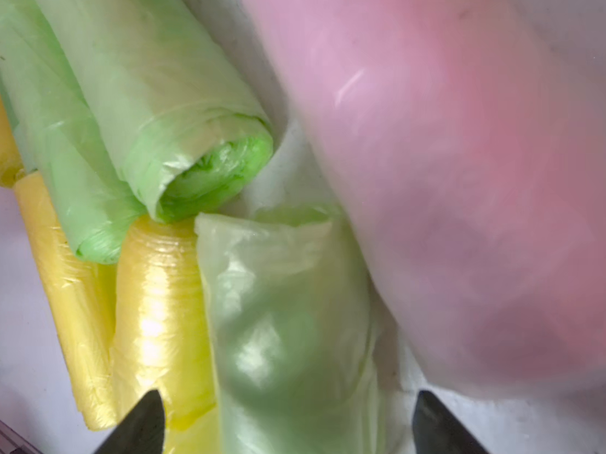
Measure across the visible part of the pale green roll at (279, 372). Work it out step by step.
Physical size ≈ 4.5 cm
Endpoints: (217, 380), (373, 362)
Size in the image = √((373 − 217)² + (380 − 362)²) = 157 px
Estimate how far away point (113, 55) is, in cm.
12.7
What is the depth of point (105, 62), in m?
0.13
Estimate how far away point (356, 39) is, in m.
0.07
